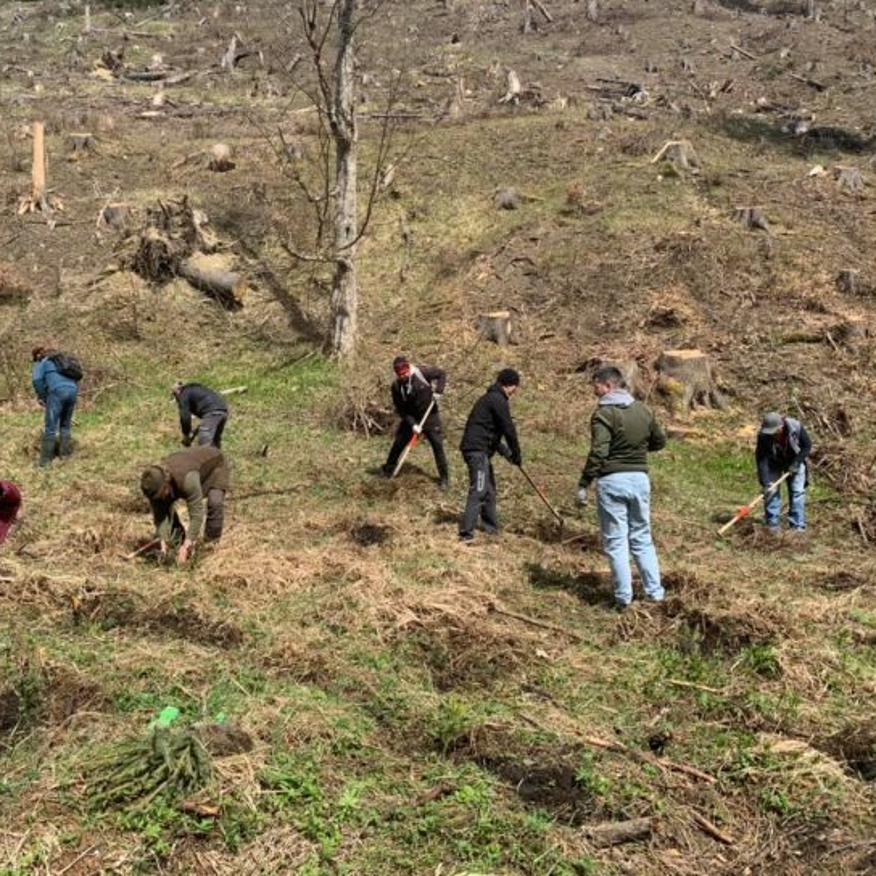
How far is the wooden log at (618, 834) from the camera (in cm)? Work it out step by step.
Opposite edges: (584, 836), (653, 827)
True span ≈ 29.0 cm
Span in pixels = √((653 - 584)² + (836 - 827)²) = 70 px
Focal length ≈ 840 px
Distance from the camera = focal length · true span / span in pixels = 840 · 29.0 / 70 = 348.0 cm
